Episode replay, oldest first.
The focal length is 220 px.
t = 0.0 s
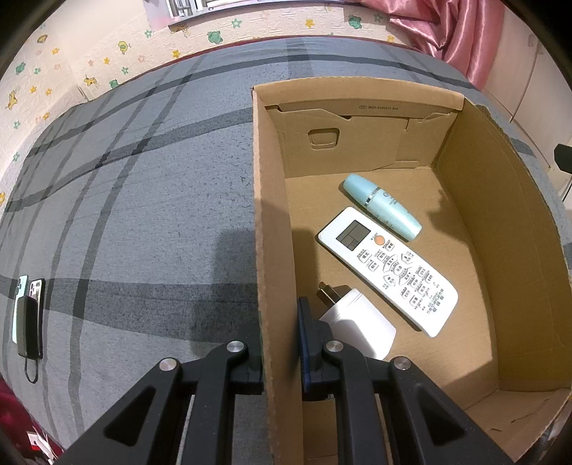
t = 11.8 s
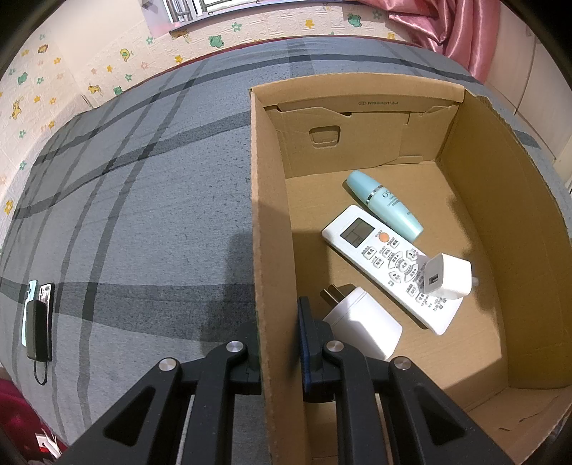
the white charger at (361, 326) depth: 12.5 centimetres
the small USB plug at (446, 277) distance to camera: 11.6 centimetres
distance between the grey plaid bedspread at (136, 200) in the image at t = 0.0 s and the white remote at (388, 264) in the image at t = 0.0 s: 31.4 centimetres
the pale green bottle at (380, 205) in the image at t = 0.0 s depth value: 18.3 centimetres
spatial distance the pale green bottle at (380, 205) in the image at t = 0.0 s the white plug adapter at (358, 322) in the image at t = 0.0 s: 10.9 centimetres
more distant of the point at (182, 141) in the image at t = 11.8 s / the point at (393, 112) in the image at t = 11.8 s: the point at (182, 141) in the image at t = 11.8 s
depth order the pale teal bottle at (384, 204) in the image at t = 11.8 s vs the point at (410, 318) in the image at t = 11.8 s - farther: the pale teal bottle at (384, 204) in the image at t = 11.8 s
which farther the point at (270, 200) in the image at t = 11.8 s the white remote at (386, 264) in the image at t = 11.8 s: the white remote at (386, 264) in the image at t = 11.8 s
